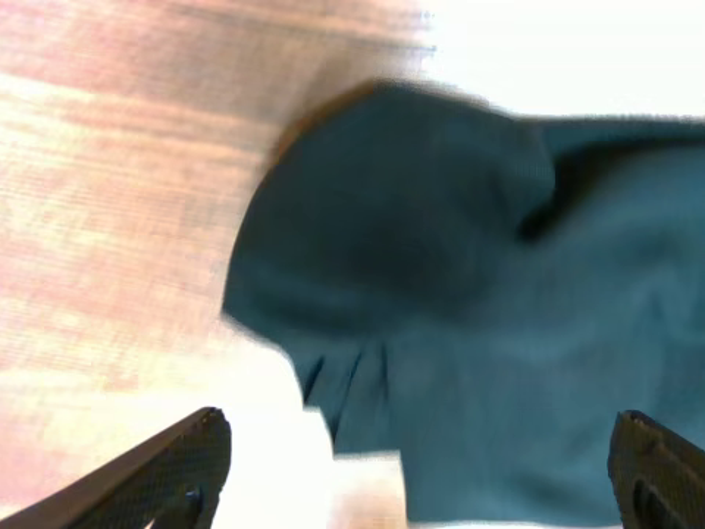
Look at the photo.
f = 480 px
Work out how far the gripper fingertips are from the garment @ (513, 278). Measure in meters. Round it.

0.14

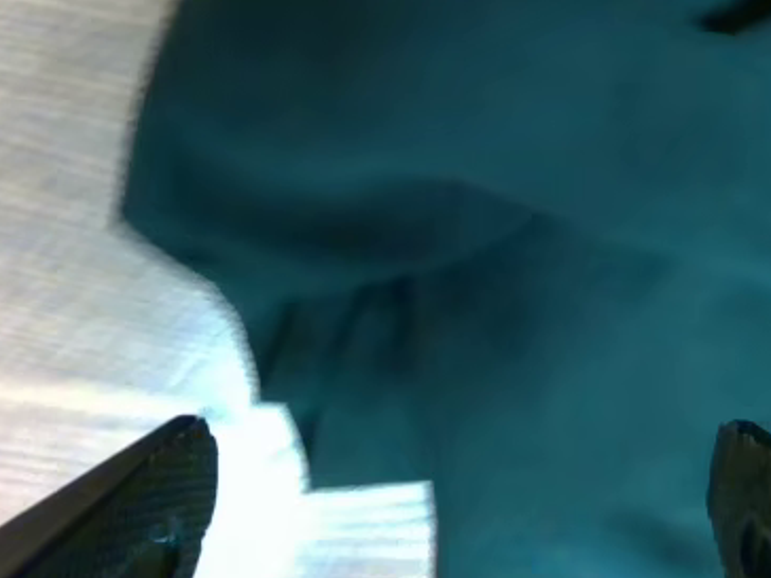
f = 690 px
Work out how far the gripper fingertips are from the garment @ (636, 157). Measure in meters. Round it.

0.10

